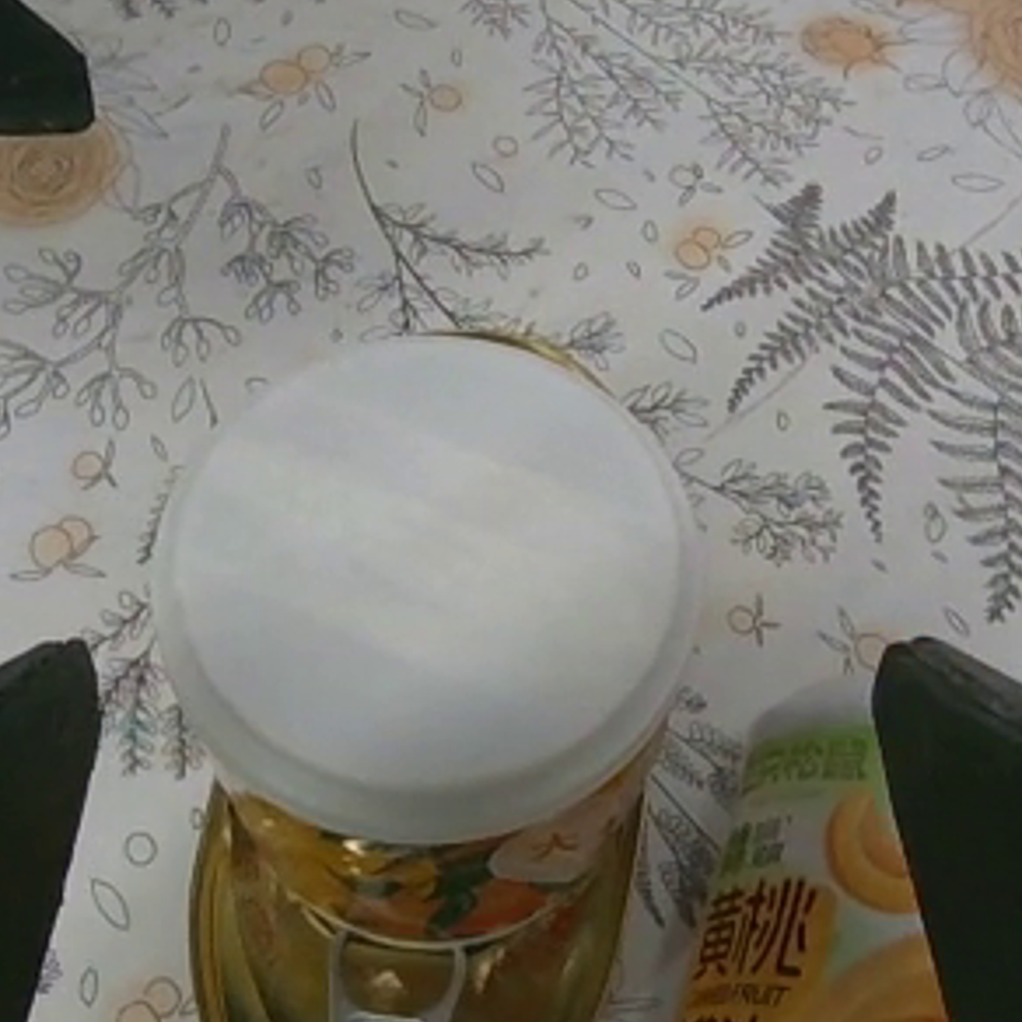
(1) Q: distance between the pale plastic lid near (425, 593) and the oval gold tin near (533, 995)? Roughly is fine.
Solution: approx. 0.08 meters
(2) What's the actual width across the pale plastic lid? Roughly is fine.
Solution: approx. 0.06 meters
